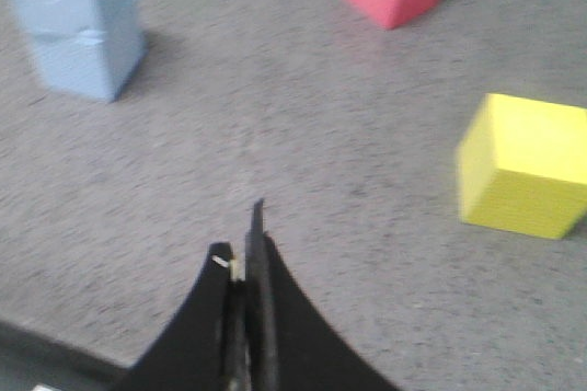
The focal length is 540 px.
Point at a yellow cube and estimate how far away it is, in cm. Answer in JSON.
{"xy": [522, 149], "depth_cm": 31.7}
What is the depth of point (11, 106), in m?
0.41
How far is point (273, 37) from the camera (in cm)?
46.9
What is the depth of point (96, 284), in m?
0.32
